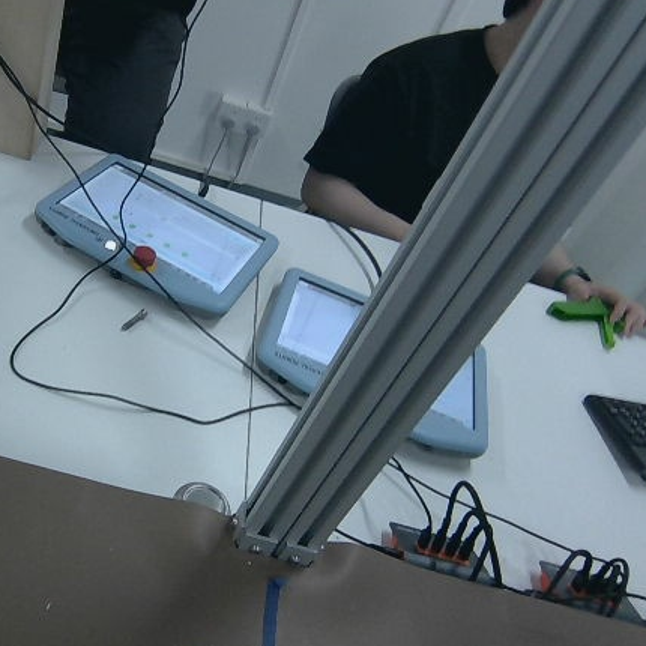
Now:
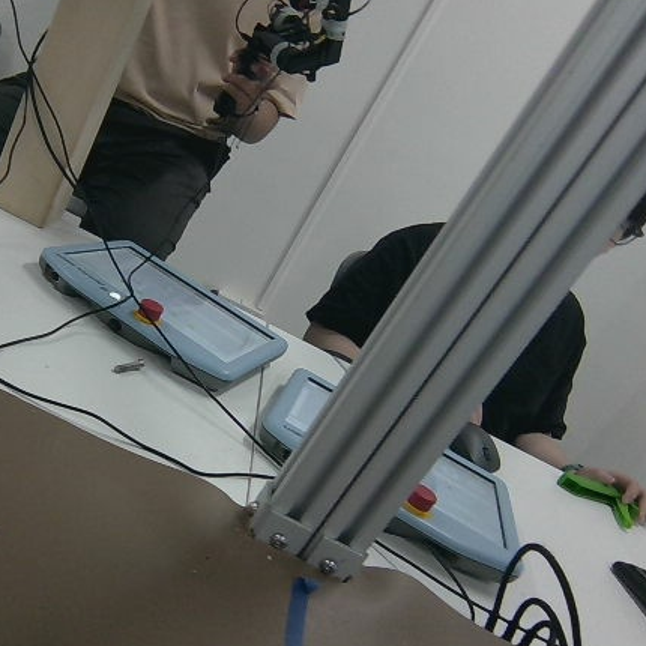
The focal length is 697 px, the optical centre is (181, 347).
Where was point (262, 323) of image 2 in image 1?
[253, 222]
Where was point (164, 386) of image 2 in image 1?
[168, 331]
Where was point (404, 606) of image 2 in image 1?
[354, 571]
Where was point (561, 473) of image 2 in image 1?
[553, 299]
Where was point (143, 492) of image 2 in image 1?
[151, 532]
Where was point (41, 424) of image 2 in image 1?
[67, 492]
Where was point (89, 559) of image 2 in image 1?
[118, 614]
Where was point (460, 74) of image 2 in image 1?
out of view
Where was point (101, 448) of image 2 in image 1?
[115, 498]
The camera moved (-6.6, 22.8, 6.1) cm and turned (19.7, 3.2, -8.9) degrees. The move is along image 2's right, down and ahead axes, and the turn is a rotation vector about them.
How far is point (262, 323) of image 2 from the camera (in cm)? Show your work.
Same point in image 1: (253, 222)
Lens distortion: small
Corrected for the turn = (253, 222) rotated by (-19.7, -3.2, 8.9) degrees = (213, 473)
Parallax in y = 473 - 323 = 150 px
Pixels from centre = 473 - 347 = 126 px
Depth = (focal length · move down - pixels from centre · move ahead) / parallax = (697 · 22.8 - 126 · 6.1) / 150 = (15891.6 - 768.6) / 150 = 15123 / 150 = 100.8 cm
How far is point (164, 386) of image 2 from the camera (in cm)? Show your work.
Same point in image 1: (168, 331)
Lens distortion: small
Corrected for the turn = (168, 331) rotated by (-19.7, -3.2, 8.9) degrees = (110, 573)
Parallax in y = 573 - 386 = 187 px
Pixels from centre = 573 - 347 = 226 px
Depth = (focal length · move down - pixels from centre · move ahead) / parallax = (697 · 22.8 - 226 · 6.1) / 187 = (15891.6 - 1378.6) / 187 = 14513 / 187 = 77.6 cm
